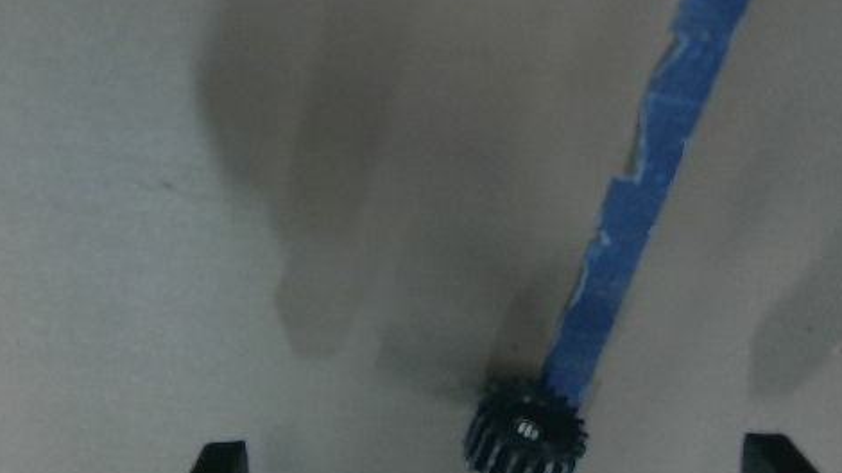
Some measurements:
Input: How far does the small black bearing gear lie from the point of view of this shot? Roughly is fine.
Output: about 15 centimeters
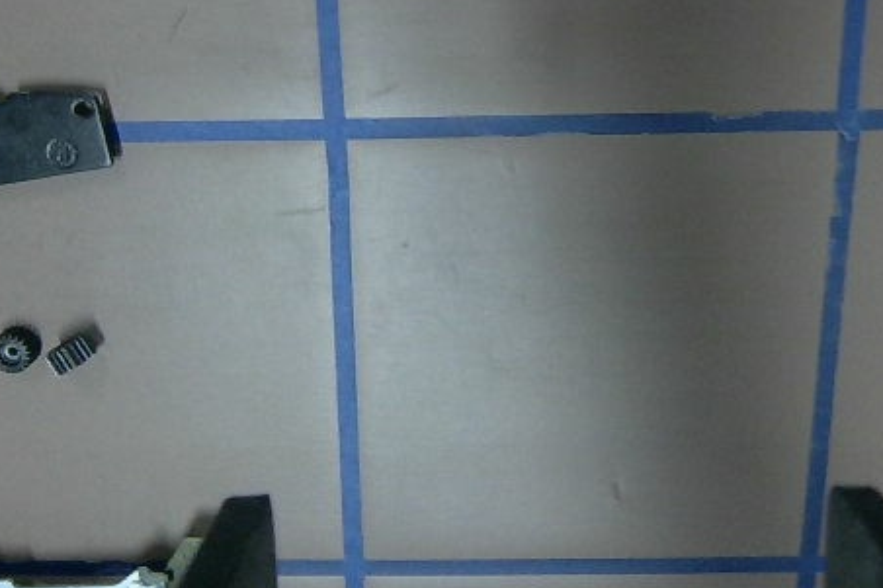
Input: How far does the small black bearing gear at (14, 348) lie from the point of view of this shot? Roughly is fine.
Output: about 45 centimeters
